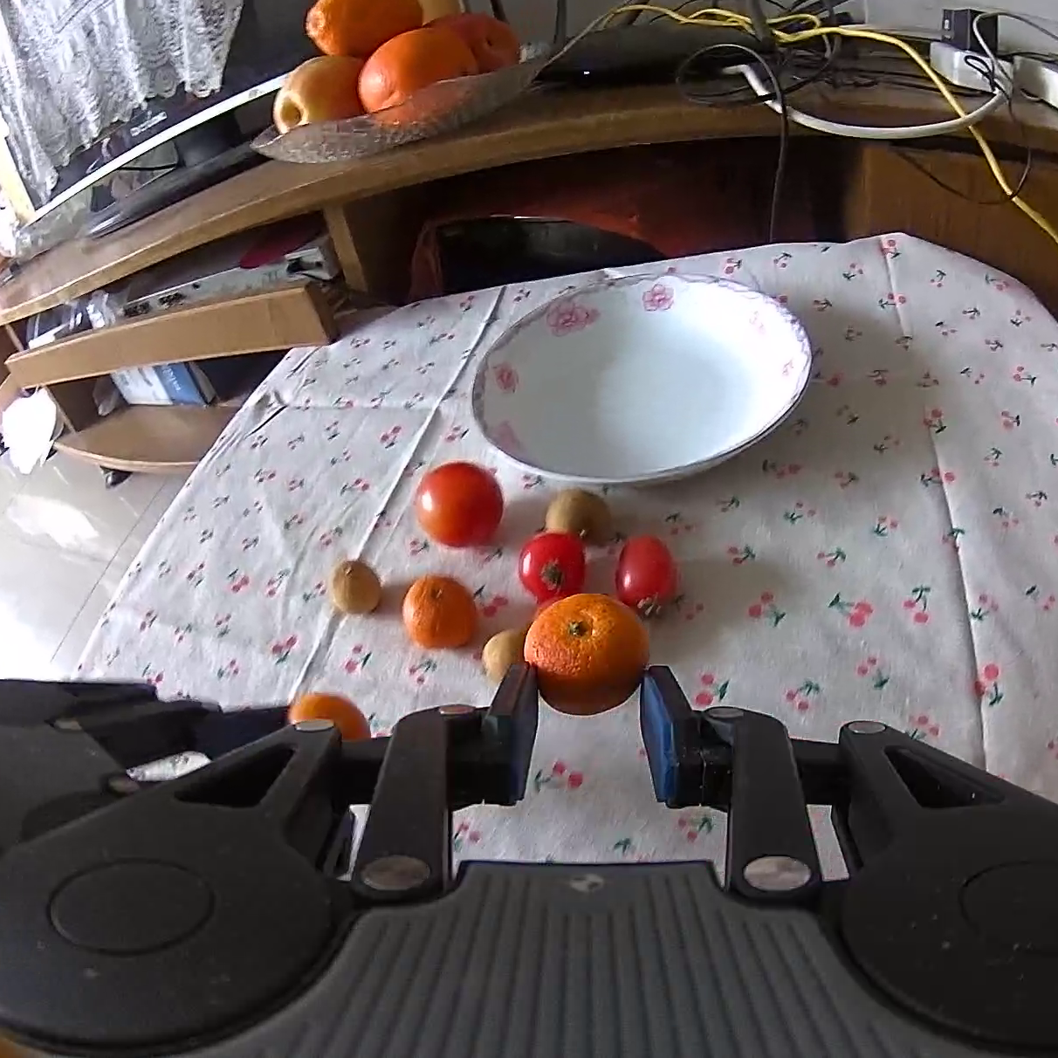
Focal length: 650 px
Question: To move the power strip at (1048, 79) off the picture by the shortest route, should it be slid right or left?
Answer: right

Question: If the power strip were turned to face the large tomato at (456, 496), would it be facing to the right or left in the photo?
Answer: left

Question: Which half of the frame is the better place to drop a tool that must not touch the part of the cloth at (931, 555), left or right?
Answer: left

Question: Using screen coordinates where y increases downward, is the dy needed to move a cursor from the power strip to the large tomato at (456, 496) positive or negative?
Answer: positive

